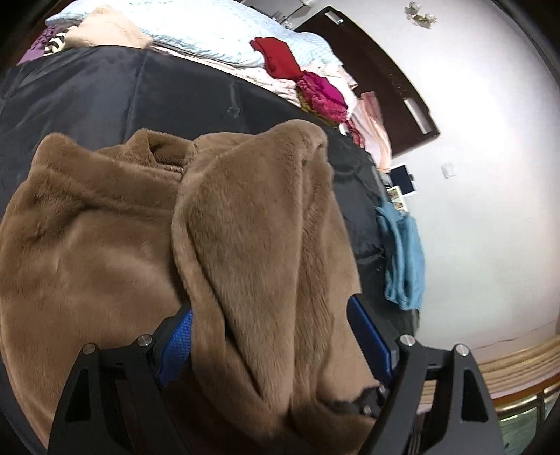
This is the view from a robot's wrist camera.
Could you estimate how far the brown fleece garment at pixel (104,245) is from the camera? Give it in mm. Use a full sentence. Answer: The estimated depth of the brown fleece garment at pixel (104,245) from the camera is 104 millimeters.
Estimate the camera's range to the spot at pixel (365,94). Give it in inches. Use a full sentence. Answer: From where the picture was taken, the spot at pixel (365,94) is about 50.9 inches away.
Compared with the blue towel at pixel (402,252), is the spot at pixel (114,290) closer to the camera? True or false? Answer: True
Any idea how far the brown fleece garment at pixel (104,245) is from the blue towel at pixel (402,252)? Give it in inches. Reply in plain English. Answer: Straight-line distance, the brown fleece garment at pixel (104,245) to the blue towel at pixel (402,252): 22.5 inches.
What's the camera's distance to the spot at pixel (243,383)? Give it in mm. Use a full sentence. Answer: The camera sees the spot at pixel (243,383) at a depth of 87 millimeters.
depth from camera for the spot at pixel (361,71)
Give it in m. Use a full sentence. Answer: The spot at pixel (361,71) lies at roughly 1.275 meters from the camera.
